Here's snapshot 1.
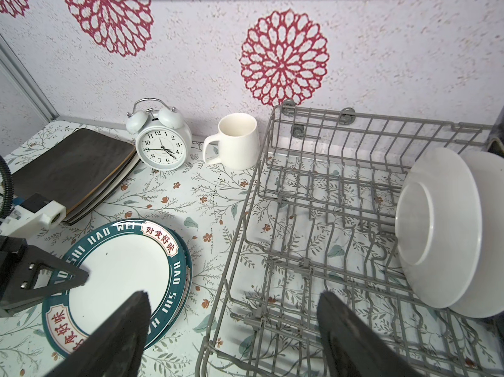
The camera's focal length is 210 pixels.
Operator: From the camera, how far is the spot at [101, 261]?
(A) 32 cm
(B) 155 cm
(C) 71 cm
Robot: A
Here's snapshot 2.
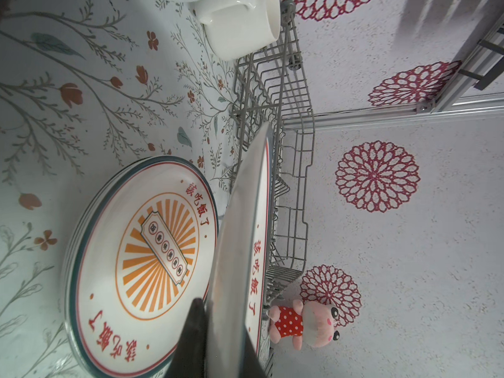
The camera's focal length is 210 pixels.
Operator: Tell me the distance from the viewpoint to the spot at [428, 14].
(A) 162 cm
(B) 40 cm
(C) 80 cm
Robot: B
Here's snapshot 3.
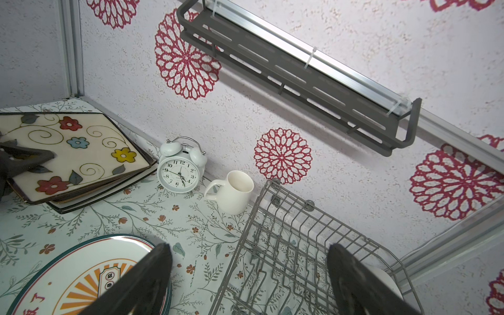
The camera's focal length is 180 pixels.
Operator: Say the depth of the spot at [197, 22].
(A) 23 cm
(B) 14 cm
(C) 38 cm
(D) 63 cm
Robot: C
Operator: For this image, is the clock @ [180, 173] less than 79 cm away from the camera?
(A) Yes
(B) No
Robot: A
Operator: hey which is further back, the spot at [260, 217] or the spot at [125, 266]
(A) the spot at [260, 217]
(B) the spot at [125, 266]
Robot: A
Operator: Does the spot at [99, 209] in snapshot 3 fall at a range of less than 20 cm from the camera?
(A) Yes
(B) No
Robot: B
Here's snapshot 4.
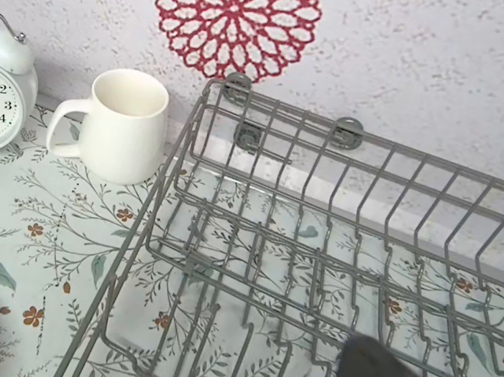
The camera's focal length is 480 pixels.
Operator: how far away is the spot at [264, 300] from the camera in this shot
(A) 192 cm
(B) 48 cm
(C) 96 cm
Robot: B
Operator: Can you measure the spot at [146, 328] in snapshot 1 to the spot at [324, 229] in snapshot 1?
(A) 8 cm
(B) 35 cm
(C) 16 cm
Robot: B
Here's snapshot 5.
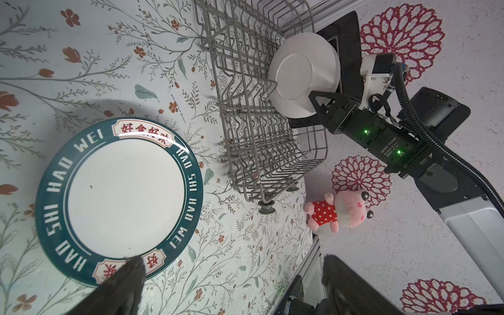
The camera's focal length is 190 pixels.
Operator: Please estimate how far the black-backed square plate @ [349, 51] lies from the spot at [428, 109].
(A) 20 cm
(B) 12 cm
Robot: A
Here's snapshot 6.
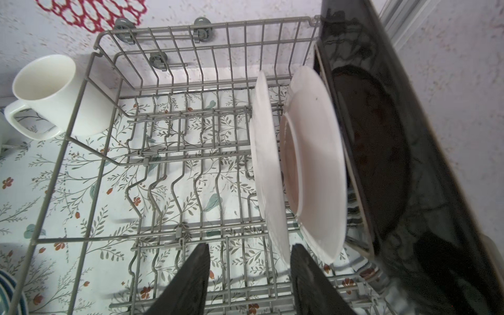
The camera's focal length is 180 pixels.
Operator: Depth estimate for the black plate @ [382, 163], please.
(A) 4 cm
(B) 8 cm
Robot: B
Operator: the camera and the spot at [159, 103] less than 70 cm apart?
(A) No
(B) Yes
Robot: B
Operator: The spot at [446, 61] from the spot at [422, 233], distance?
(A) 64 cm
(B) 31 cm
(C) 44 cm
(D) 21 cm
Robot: B
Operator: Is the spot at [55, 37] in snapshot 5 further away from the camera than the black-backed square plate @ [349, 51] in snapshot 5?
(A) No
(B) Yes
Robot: A
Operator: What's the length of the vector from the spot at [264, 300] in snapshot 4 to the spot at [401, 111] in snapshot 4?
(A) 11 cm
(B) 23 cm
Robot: B
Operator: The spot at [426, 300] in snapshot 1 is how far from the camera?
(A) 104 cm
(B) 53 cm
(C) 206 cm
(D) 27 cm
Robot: D
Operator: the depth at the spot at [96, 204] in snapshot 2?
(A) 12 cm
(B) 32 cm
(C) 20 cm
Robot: A
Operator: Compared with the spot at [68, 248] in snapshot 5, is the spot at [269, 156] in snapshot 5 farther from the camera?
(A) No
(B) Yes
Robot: B
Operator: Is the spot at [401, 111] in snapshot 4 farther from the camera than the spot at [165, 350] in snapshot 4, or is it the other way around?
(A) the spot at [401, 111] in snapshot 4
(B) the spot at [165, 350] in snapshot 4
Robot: A
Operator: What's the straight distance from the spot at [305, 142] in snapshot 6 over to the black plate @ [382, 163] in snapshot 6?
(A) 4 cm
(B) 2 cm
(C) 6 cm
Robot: C
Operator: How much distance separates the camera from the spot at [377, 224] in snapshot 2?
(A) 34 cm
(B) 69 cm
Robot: B
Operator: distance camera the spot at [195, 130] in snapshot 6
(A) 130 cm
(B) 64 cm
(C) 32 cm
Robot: C
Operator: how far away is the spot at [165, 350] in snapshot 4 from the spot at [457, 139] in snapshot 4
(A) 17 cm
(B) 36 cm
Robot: B
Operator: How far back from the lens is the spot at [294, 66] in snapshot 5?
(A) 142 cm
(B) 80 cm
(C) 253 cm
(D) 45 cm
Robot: D
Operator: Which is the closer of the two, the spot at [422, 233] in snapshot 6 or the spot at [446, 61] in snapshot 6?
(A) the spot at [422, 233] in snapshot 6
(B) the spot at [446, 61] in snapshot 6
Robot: A
